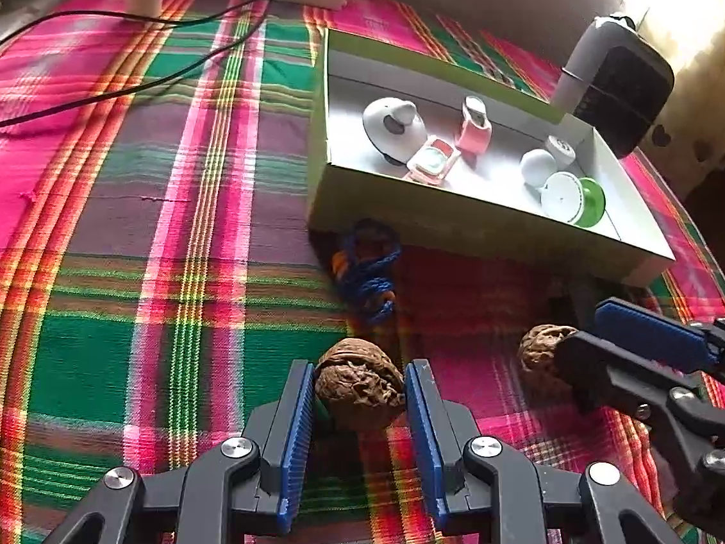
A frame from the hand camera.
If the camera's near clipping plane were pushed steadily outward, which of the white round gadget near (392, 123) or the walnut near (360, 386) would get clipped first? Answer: the walnut
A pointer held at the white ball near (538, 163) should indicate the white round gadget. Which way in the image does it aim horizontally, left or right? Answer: left
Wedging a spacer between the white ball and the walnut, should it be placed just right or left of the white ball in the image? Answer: left
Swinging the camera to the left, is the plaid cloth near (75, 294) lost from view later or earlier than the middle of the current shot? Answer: later
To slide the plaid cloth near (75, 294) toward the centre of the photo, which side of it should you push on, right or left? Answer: left
